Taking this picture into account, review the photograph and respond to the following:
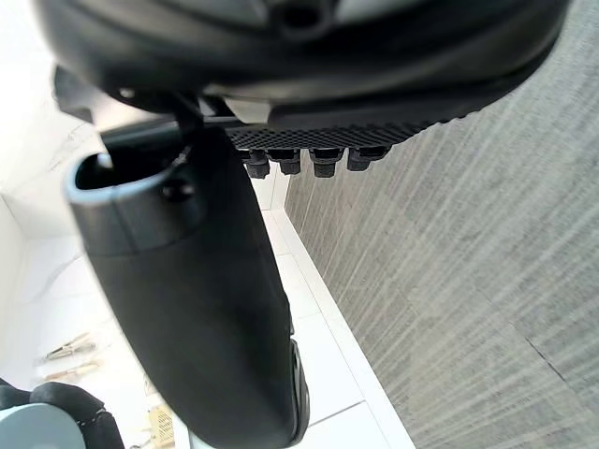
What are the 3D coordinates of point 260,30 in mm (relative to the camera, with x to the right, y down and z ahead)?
(-6, -30, 43)

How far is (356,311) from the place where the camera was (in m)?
1.232

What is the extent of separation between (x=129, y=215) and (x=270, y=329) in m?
0.039

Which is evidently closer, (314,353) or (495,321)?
(495,321)

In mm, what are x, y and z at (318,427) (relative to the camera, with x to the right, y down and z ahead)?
(56, 697, 1001)

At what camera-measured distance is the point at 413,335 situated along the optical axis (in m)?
0.952

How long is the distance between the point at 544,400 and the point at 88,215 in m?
0.896

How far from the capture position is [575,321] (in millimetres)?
556

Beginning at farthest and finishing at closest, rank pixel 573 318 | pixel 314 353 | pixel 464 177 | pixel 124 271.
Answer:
pixel 314 353 → pixel 464 177 → pixel 573 318 → pixel 124 271

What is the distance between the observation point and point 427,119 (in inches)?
2.61

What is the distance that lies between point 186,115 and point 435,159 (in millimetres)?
855

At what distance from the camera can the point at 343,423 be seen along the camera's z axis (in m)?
1.022

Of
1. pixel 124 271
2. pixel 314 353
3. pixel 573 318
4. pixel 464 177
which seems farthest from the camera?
pixel 314 353

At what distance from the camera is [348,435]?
3.273ft

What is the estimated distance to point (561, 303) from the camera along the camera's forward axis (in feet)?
1.884

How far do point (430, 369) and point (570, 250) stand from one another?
0.551 m

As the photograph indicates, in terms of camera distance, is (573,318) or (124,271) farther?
(573,318)

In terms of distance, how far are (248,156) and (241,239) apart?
0.231 feet

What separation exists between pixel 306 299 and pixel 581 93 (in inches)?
45.29

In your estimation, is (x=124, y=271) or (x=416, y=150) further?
(x=416, y=150)

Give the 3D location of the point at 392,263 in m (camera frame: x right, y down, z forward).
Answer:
(0.314, 0.121, 0.995)

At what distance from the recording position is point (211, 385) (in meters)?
0.063

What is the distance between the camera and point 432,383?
901 millimetres
